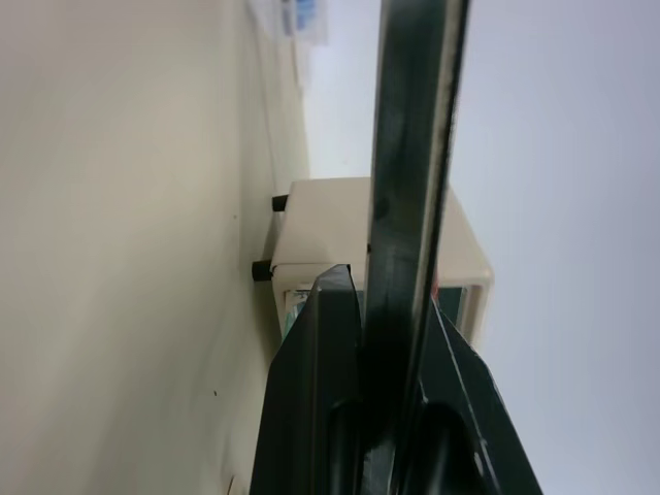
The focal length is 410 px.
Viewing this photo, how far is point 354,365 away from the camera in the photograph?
0.06m

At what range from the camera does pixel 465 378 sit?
0.07 metres

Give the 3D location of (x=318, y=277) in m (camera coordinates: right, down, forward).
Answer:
(-0.002, 0.006, 0.084)

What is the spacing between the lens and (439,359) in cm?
6.7

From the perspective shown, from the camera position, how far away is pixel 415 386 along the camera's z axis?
2.39 inches

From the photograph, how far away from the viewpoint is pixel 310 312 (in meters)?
0.07

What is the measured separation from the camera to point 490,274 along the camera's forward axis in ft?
0.66

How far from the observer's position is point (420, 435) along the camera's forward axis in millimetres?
62

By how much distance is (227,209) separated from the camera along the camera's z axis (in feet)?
0.49

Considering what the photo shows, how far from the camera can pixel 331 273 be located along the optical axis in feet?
0.28

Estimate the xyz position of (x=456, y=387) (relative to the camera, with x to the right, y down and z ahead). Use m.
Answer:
(0.020, 0.021, 0.063)

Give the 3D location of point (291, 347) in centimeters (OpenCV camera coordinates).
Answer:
(-0.7, 1.7, 7.0)
